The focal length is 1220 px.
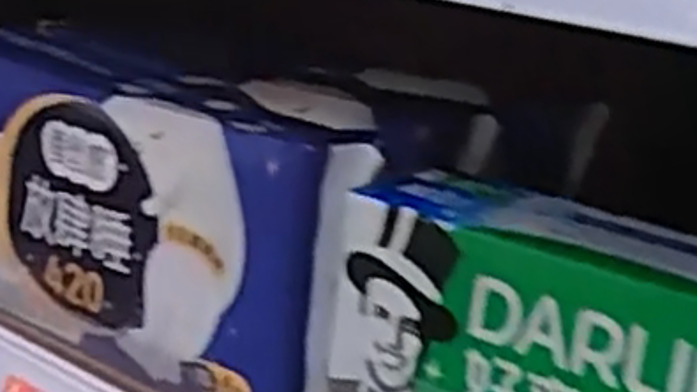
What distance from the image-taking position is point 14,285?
0.427 m

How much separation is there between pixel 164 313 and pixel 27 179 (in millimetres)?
71

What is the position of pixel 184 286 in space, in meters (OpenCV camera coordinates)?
(-0.050, 0.027, 0.369)

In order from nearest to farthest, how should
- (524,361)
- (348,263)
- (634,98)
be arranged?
(524,361)
(348,263)
(634,98)

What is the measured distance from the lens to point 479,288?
0.993ft

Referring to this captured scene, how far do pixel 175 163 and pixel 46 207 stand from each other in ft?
0.205

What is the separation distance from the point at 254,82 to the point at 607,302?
6.95 inches

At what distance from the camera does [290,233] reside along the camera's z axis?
1.132ft

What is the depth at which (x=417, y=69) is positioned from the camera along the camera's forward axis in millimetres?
447

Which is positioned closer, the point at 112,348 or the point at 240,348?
the point at 240,348

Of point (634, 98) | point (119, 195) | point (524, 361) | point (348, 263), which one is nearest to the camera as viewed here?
point (524, 361)

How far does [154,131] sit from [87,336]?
0.281 ft

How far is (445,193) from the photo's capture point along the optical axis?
335mm

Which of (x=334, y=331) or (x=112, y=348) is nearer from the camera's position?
(x=334, y=331)

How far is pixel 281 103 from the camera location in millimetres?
409

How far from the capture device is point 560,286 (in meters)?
0.291

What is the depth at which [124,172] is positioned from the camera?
0.376 metres

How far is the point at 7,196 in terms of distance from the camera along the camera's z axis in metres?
0.417

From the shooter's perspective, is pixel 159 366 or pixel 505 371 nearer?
pixel 505 371

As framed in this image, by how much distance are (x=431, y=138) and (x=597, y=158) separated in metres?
0.080

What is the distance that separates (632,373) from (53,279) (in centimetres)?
20.9

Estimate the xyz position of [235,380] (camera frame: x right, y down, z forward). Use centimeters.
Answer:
(-3.4, 5.5, 36.3)

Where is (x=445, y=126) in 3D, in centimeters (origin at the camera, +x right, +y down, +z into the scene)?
(3.1, -2.3, 39.6)
